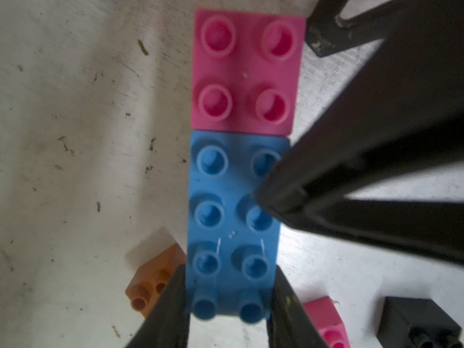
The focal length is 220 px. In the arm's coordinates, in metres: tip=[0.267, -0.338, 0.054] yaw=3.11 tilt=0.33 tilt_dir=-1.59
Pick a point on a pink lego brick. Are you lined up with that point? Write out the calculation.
Pink lego brick: at (245, 100)
Going straight down, the gripper lands at: (228, 276)
Gap right in the picture ≈ 0.006 m
Gap up in the picture ≈ 0.069 m
Picture right, in the arm's axes = (cos(yaw), sin(yaw)) = (cos(3.11), sin(3.11)) = (-1.000, 0.032)
Picture up, in the arm's axes = (-sin(yaw), cos(yaw)) = (-0.032, -1.000)
Move = gap right * picture right + gap up * picture up = 0.006 * (-1.000, 0.032) + 0.069 * (-0.032, -1.000) = (-0.008, -0.069) m
Goal = tip + move = (0.267, -0.338) + (-0.008, -0.069) = (0.259, -0.407) m
Length of the move = sqrt((-0.008)^2 + (-0.069)^2) = 0.069 m
Lined up (within 0.02 m)? 0.069 >= 0.02, so no
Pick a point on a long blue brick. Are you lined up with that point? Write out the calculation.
Long blue brick: at (232, 231)
Going straight down, the gripper lands at: (228, 276)
Gap right in the picture ≈ 0.002 m
Gap up in the picture ≈ 0.027 m
Picture right, in the arm's axes = (cos(yaw), sin(yaw)) = (cos(3.11), sin(3.11)) = (-1.000, 0.032)
Picture up, in the arm's axes = (-sin(yaw), cos(yaw)) = (-0.032, -1.000)
Move = gap right * picture right + gap up * picture up = 0.002 * (-1.000, 0.032) + 0.027 * (-0.032, -1.000) = (-0.003, -0.027) m
Goal = tip + move = (0.267, -0.338) + (-0.003, -0.027) = (0.264, -0.365) m
Length of the move = sqrt((-0.003)^2 + (-0.027)^2) = 0.027 m
Lined up (within 0.02 m)? 0.027 >= 0.02, so no
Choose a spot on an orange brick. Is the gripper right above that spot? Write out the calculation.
Orange brick: at (152, 275)
Going straight down, the gripper lands at: (228, 276)
Gap right in the picture ≈ -0.042 m
Gap up in the picture ≈ -0.016 m
Picture right, in the arm's axes = (cos(yaw), sin(yaw)) = (cos(3.11), sin(3.11)) = (-1.000, 0.032)
Picture up, in the arm's axes = (-sin(yaw), cos(yaw)) = (-0.032, -1.000)
Move = gap right * picture right + gap up * picture up = -0.042 * (-1.000, 0.032) + (-0.016) * (-0.032, -1.000) = (0.043, 0.015) m
Goal = tip + move = (0.267, -0.338) + (0.043, 0.015) = (0.310, -0.323) m
Length of the move = sqrt(0.043^2 + 0.015^2) = 0.046 m
Lined up (within 0.02 m)? 0.046 >= 0.02, so no
